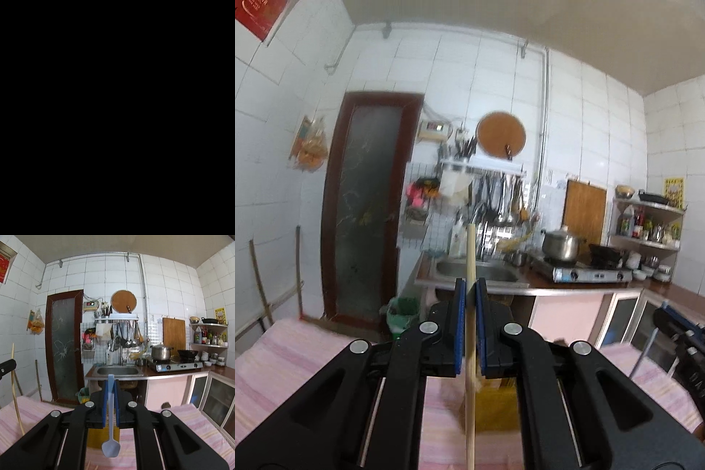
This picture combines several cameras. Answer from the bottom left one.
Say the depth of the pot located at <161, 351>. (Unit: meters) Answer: 1.200 m
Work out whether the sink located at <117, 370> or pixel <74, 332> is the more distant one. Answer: Pixel <74, 332>
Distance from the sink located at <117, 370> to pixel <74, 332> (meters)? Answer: 0.856 m
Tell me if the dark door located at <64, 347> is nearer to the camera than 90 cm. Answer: No
